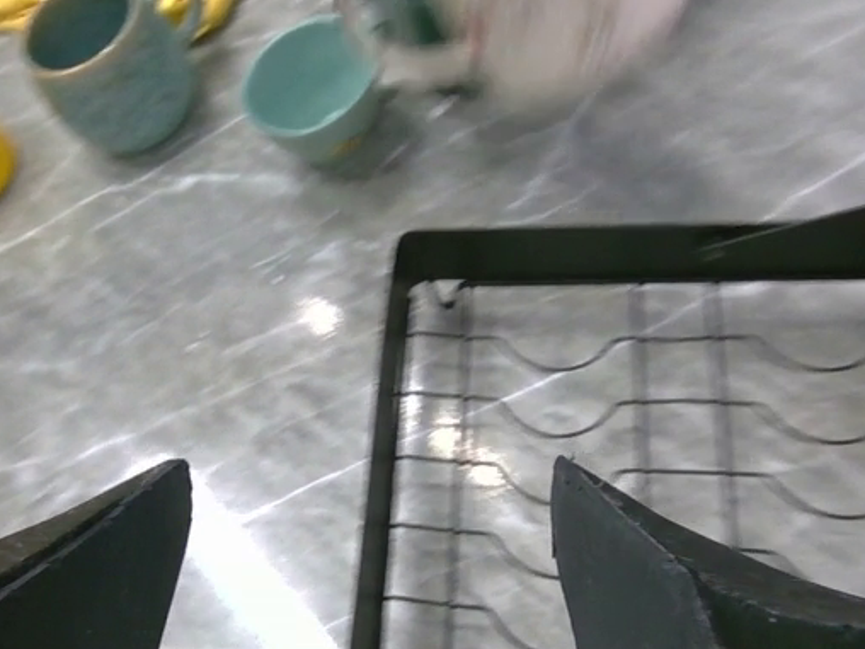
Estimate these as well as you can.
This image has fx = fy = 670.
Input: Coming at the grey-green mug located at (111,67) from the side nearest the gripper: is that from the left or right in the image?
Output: Right.
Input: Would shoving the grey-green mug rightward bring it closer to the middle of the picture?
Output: Yes.
